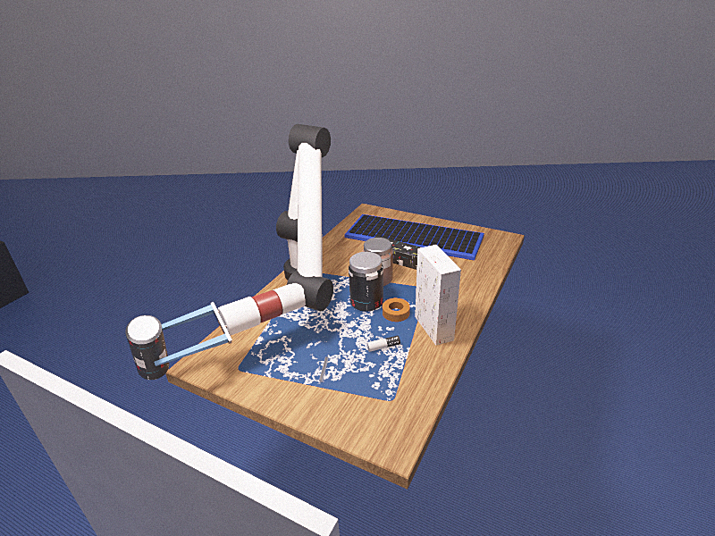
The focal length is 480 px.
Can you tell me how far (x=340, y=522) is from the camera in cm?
151.2

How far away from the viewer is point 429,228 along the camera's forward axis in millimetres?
1336

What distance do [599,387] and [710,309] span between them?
0.876 meters

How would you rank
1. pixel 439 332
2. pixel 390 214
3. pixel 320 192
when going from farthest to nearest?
pixel 390 214
pixel 320 192
pixel 439 332

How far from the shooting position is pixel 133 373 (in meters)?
2.090

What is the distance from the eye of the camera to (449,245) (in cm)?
125.6

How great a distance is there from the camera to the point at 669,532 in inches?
57.15

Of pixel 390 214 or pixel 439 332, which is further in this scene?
pixel 390 214

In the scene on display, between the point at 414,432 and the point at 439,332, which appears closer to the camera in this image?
the point at 414,432

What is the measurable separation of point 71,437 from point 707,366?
7.562 feet

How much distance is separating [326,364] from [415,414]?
19.7cm

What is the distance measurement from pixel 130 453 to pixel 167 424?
1.422m

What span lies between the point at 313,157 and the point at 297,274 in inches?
10.52

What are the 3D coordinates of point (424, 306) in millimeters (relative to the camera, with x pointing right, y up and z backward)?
(135, -79, -976)

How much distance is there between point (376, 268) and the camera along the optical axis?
3.294ft

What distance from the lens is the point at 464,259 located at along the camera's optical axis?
1226 mm

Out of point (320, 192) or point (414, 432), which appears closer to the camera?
point (414, 432)

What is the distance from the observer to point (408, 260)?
46.84 inches

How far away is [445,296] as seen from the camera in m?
0.898

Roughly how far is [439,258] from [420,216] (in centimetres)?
54.2

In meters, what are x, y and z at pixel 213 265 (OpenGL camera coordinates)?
(-0.841, 0.013, -2.812)

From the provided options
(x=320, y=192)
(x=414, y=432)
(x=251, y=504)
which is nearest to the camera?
(x=251, y=504)

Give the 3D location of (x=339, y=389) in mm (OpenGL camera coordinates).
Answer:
(-33, -220, -870)
